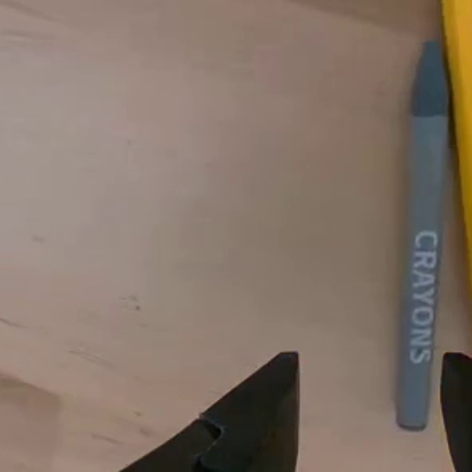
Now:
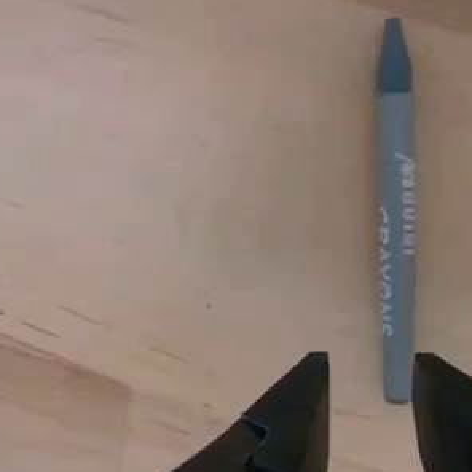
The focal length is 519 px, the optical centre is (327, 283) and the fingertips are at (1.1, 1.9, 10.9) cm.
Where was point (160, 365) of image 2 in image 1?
[96, 375]
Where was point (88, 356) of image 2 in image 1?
[11, 363]
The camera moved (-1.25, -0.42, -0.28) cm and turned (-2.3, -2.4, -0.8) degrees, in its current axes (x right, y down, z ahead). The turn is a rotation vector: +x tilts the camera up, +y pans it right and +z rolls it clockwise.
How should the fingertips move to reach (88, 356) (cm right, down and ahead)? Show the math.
In image 1: (11, 363)
Lens distortion: small
Corrected for the turn = (11, 363) rotated by (2.3, 2.4, 0.8) degrees = (41, 336)
Disparity in x = 41 - 88 = -47 px
Pixels from centre = 41 - 327 = -286 px
Depth = (focal length * move right - pixels from centre * move ahead) / disparity = (519 * (-1.25) - (-286) * (-0.28)) / (-47) = (-648.75 - 80.08) / (-47) = -728.83 / (-47) = 15.5 cm
Right of the camera = (x - centre x) * depth / focal length = (88 - 327) * 15.5 / 519 = -7.1 cm
Down from the camera = (y - centre y) * depth / focal length = (356 - 283) * 15.5 / 519 = 2.2 cm
From the fingertips = (right, down, depth) - fingertips = (-7.1, 2.2, 15.5) - (1.1, 1.9, 10.9) = (-8.2, 0.3, 4.6) cm
Would closing now pinch that exact spot? no
